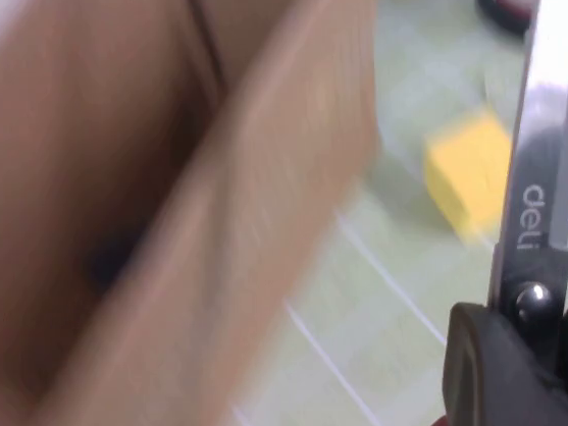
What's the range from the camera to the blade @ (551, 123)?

Close to 10.3 cm.

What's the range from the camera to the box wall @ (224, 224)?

Close to 21.3 cm.

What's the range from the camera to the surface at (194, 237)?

Close to 19.6 cm.

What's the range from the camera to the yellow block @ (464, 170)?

Close to 29.5 cm.

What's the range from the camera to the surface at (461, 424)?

Close to 9.8 cm.

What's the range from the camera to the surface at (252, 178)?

Close to 21.8 cm.

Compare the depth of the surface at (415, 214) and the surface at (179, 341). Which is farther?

The surface at (415, 214) is the farther one.

